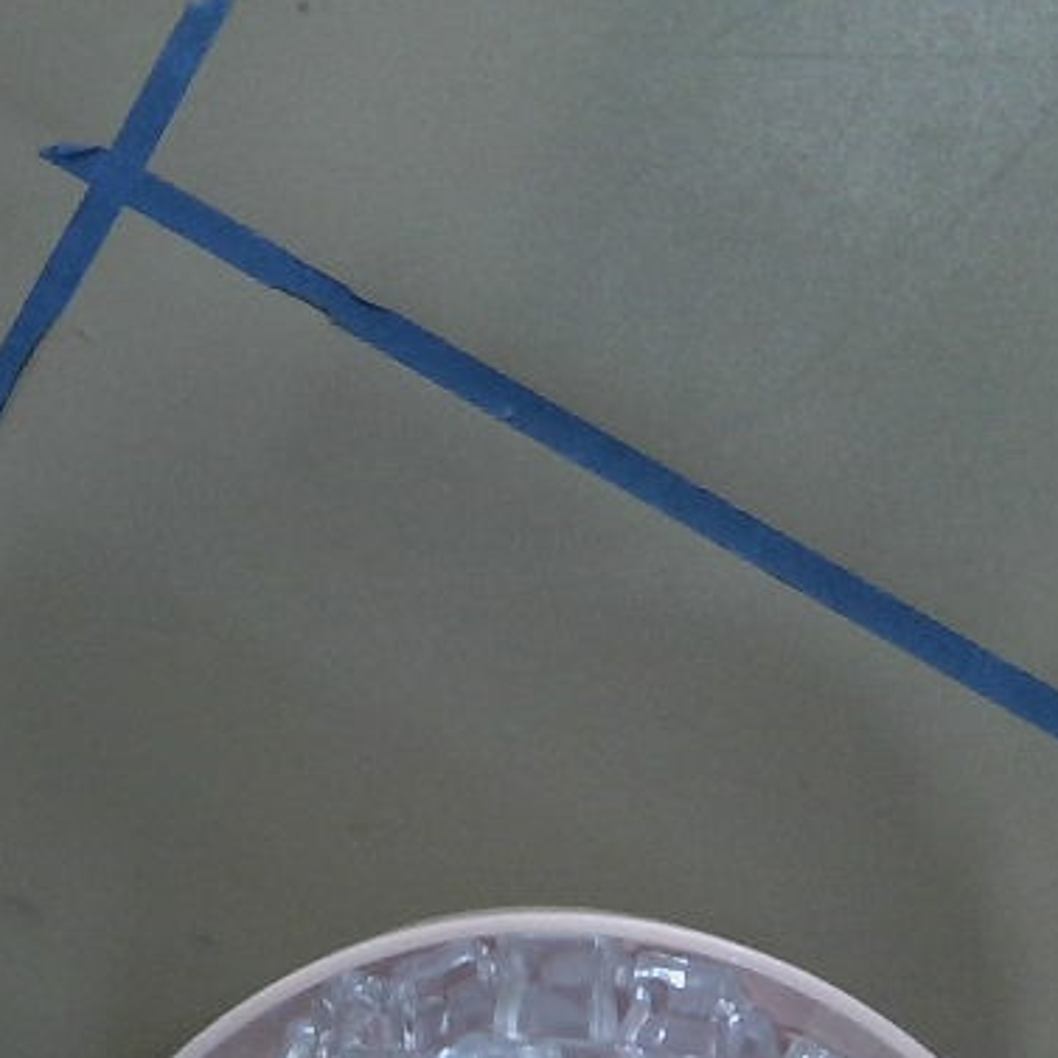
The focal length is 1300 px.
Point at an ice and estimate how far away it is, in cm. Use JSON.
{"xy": [557, 983], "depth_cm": 27.5}
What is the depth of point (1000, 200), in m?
0.310
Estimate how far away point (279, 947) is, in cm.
33.0
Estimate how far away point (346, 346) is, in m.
0.321
